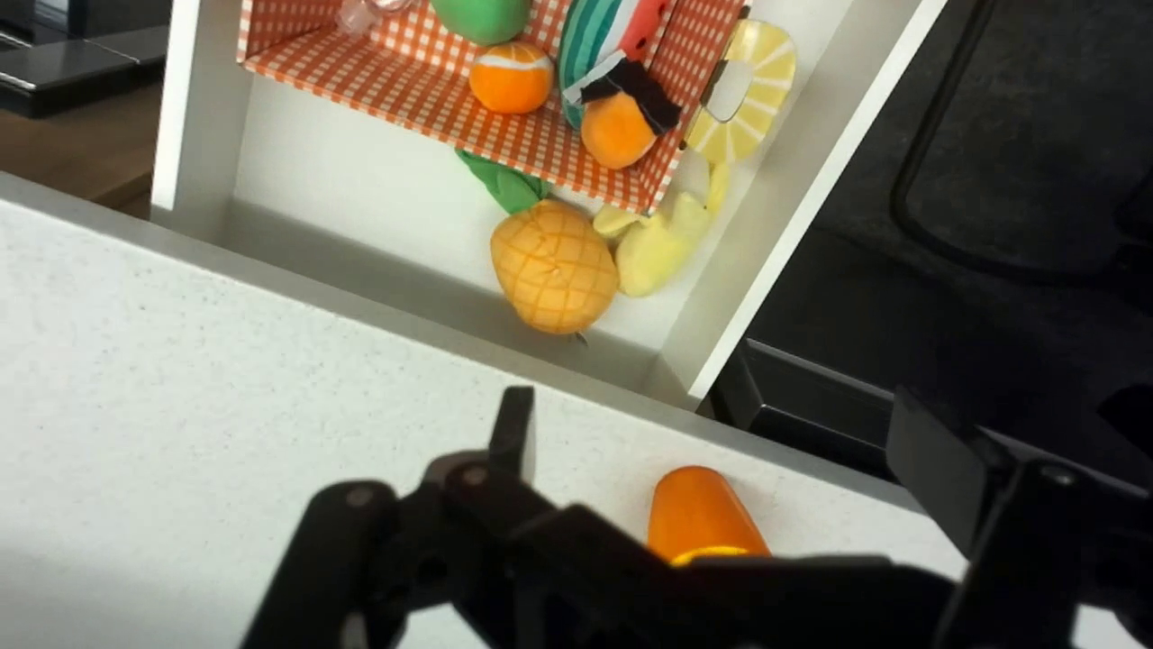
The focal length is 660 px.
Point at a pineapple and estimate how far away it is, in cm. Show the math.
Position in the image: (555, 267)
Edges: (526, 210), (586, 329)
Size in pixels = √((586 - 526)² + (329 - 210)²) = 133 px
Real size ≈ 9.5 cm
Distance = focal length · real size / size in pixels = 660 · 9.5 / 133 = 47.1 cm
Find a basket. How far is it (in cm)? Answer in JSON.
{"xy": [423, 104], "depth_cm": 40.7}
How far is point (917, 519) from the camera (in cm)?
45.5
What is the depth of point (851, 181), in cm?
122.8
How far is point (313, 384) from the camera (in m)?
0.402
